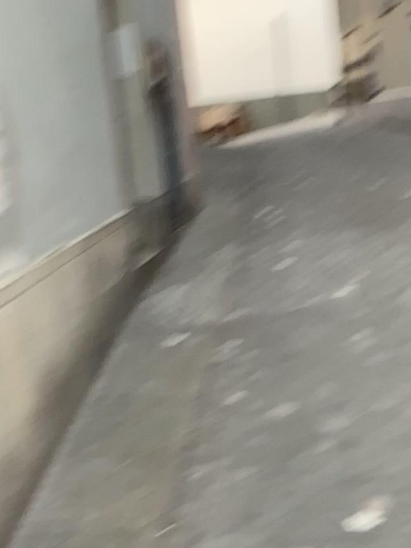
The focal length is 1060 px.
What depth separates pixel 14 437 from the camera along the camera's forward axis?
3.31m

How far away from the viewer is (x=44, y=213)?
13.2 ft

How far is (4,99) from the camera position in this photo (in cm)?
359

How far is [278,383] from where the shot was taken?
442 centimetres

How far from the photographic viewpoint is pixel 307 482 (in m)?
3.43

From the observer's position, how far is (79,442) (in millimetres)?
3900

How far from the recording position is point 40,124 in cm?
407
